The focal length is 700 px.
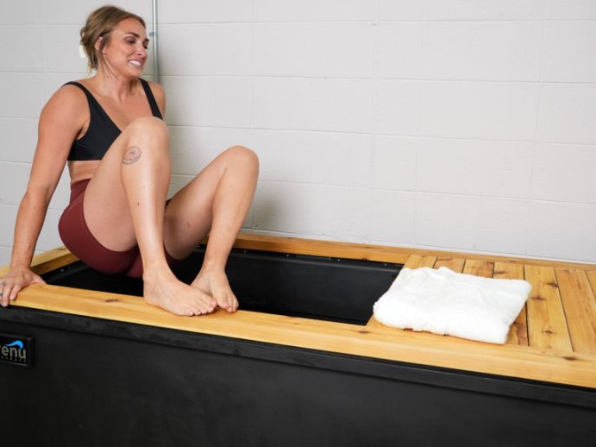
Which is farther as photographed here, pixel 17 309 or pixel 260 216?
pixel 260 216

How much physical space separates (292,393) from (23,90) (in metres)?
1.93

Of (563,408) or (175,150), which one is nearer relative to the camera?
(563,408)

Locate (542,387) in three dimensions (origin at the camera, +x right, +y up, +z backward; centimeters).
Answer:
(50, -34, -141)

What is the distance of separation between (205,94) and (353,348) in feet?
4.61

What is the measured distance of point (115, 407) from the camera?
1.82 metres

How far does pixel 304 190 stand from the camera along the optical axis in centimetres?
256

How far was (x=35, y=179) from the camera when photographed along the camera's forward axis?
2.01m

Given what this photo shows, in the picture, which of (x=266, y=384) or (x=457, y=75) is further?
(x=457, y=75)

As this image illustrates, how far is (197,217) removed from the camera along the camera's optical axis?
6.82 ft

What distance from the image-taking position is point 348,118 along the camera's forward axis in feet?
8.04

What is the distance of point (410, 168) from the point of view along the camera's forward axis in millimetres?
2401

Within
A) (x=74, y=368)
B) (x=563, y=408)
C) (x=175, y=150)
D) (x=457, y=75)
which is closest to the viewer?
(x=563, y=408)

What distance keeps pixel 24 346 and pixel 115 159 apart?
1.81 ft

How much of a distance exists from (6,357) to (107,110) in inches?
30.7

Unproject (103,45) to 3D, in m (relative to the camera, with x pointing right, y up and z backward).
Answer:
(-0.60, 0.55, -2.20)

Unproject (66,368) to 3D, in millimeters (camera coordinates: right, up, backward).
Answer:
(-604, -378, -1859)

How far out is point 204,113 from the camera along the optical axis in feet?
8.70

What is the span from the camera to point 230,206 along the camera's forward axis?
1.97 metres

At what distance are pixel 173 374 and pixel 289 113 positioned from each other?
1.13 meters

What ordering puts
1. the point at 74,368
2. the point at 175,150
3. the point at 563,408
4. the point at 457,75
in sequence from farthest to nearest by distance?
the point at 175,150, the point at 457,75, the point at 74,368, the point at 563,408

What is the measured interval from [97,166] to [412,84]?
1055 millimetres

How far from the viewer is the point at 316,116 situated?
98.2 inches
